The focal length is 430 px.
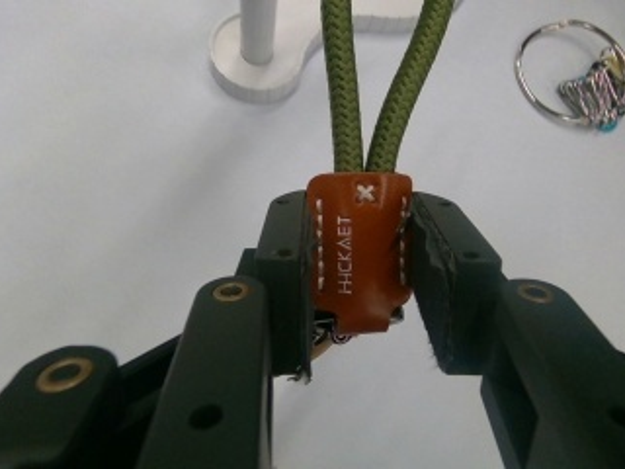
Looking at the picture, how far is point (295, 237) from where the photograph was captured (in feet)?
0.271

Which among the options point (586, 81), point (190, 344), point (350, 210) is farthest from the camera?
point (586, 81)

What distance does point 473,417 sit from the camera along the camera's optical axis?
24.7 centimetres

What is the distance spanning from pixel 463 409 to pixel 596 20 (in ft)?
1.074

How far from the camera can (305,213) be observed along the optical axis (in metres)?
0.095

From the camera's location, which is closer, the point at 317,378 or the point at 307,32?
the point at 317,378

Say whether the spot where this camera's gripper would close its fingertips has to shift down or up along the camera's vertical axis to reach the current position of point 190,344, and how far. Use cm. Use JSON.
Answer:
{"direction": "down", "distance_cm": 2.0}

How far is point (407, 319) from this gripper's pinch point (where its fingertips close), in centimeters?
16.5

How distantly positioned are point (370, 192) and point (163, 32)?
244 mm

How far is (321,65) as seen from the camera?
0.935ft

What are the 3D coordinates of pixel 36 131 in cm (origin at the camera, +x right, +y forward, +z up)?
(-15.7, 24.8, 5.8)

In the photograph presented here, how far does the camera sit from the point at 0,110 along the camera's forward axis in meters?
0.248

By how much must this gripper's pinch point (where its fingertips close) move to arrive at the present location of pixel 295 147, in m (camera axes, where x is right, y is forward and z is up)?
(-0.020, 0.162, 0.050)

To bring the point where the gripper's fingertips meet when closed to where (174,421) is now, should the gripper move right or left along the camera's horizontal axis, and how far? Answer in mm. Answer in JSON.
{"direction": "left", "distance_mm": 26}

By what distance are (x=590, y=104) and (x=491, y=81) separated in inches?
2.96

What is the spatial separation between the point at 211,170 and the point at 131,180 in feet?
0.148

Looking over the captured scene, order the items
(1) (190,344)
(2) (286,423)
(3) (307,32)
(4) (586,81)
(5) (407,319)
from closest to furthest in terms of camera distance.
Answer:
(1) (190,344) < (2) (286,423) < (5) (407,319) < (3) (307,32) < (4) (586,81)

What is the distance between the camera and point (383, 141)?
9.7 centimetres

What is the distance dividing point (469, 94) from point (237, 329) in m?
0.288

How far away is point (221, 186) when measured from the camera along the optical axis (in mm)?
256

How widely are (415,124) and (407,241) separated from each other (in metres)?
0.211

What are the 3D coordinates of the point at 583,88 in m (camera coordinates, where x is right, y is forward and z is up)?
(0.199, 0.299, 0.107)

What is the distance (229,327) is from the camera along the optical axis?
6.5cm

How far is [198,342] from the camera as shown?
0.063 m

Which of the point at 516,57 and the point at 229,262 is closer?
the point at 229,262

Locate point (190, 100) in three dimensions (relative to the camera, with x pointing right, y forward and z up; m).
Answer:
(-0.075, 0.266, 0.083)
